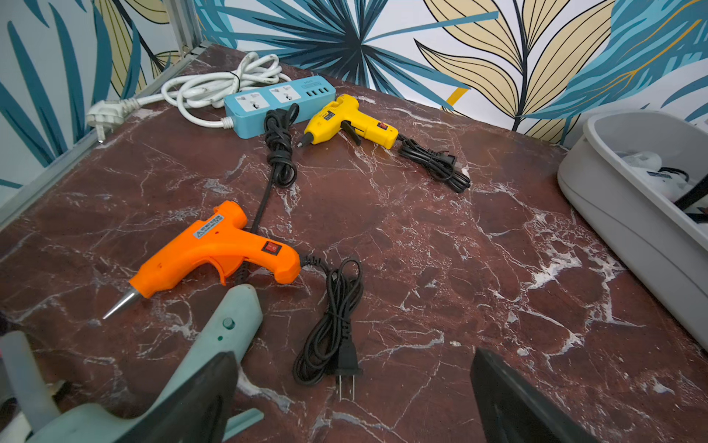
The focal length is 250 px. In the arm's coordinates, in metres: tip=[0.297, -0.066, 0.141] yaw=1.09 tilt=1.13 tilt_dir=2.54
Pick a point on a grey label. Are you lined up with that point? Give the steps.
Grey label: at (217, 219)
Going straight down, the gripper lands at: (312, 391)
Offset right in the picture ≈ -0.104 m
Offset up in the picture ≈ 0.125 m
Picture right, in the arm's axes = (cos(yaw), sin(yaw)) = (cos(1.09), sin(1.09)) = (0.462, 0.887)
Picture up, in the arm's axes = (-sin(yaw), cos(yaw)) = (-0.887, 0.462)
Move = offset right × picture right + offset up × picture up = -0.104 × (0.462, 0.887) + 0.125 × (-0.887, 0.462) = (-0.159, -0.034) m
Target = tip + move = (0.297, -0.066) + (-0.159, -0.034) = (0.138, -0.100) m
Distance to move = √((-0.159)² + (-0.034)²) = 0.163 m
Lined up (within 0.02 m)? 0.163 ≥ 0.02, so no
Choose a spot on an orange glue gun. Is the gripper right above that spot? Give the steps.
Orange glue gun: at (215, 242)
Going straight down, the gripper lands at: (312, 391)
Offset right in the picture ≈ -0.099 m
Offset up in the picture ≈ 0.101 m
Picture right, in the arm's axes = (cos(yaw), sin(yaw)) = (cos(1.09), sin(1.09)) = (0.462, 0.887)
Picture up, in the arm's axes = (-sin(yaw), cos(yaw)) = (-0.887, 0.462)
Move = offset right × picture right + offset up × picture up = -0.099 × (0.462, 0.887) + 0.101 × (-0.887, 0.462) = (-0.135, -0.041) m
Target = tip + move = (0.297, -0.066) + (-0.135, -0.041) = (0.162, -0.107) m
Distance to move = √((-0.135)² + (-0.041)²) = 0.141 m
Lined up (within 0.02 m)? 0.141 ≥ 0.02, so no
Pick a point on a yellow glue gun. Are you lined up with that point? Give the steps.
Yellow glue gun: at (340, 116)
Going straight down, the gripper lands at: (312, 391)
Offset right in the picture ≈ 0.006 m
Offset up in the picture ≈ 0.312 m
Picture right, in the arm's axes = (cos(yaw), sin(yaw)) = (cos(1.09), sin(1.09)) = (0.462, 0.887)
Picture up, in the arm's axes = (-sin(yaw), cos(yaw)) = (-0.887, 0.462)
Move = offset right × picture right + offset up × picture up = 0.006 × (0.462, 0.887) + 0.312 × (-0.887, 0.462) = (-0.274, 0.149) m
Target = tip + move = (0.297, -0.066) + (-0.274, 0.149) = (0.023, 0.083) m
Distance to move = √((-0.274)² + 0.149²) = 0.312 m
Lined up (within 0.02 m)? 0.312 ≥ 0.02, so no
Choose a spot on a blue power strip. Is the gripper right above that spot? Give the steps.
Blue power strip: at (311, 91)
Going straight down, the gripper lands at: (312, 391)
Offset right in the picture ≈ -0.040 m
Offset up in the picture ≈ 0.350 m
Picture right, in the arm's axes = (cos(yaw), sin(yaw)) = (cos(1.09), sin(1.09)) = (0.462, 0.887)
Picture up, in the arm's axes = (-sin(yaw), cos(yaw)) = (-0.887, 0.462)
Move = offset right × picture right + offset up × picture up = -0.040 × (0.462, 0.887) + 0.350 × (-0.887, 0.462) = (-0.329, 0.126) m
Target = tip + move = (0.297, -0.066) + (-0.329, 0.126) = (-0.032, 0.060) m
Distance to move = √((-0.329)² + 0.126²) = 0.352 m
Lined up (within 0.02 m)? 0.352 ≥ 0.02, so no
